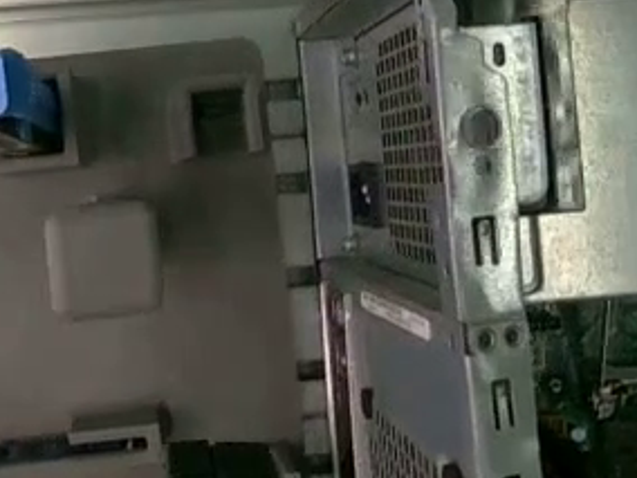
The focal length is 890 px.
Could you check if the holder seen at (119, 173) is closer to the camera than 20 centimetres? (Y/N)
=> N
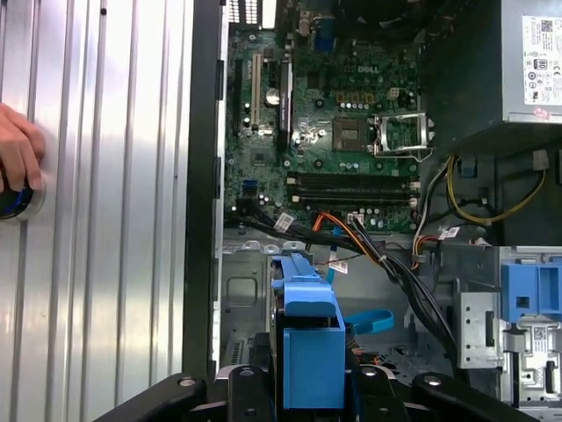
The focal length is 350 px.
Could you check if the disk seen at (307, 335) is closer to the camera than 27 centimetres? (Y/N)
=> Y
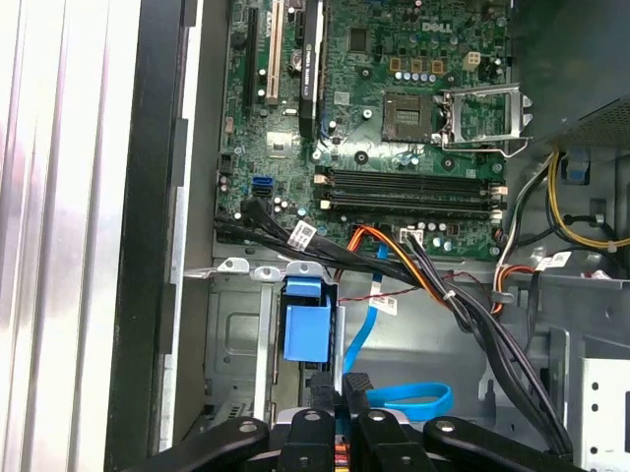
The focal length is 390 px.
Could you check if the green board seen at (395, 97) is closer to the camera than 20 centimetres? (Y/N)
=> N
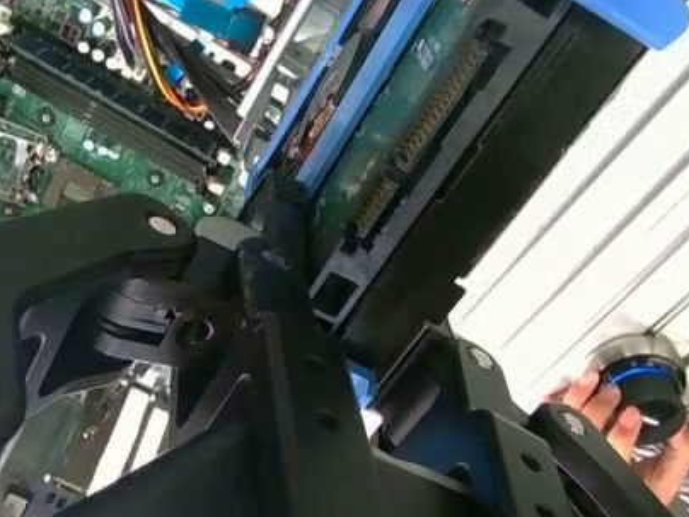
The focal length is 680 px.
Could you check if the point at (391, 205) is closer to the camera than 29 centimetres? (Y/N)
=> Y
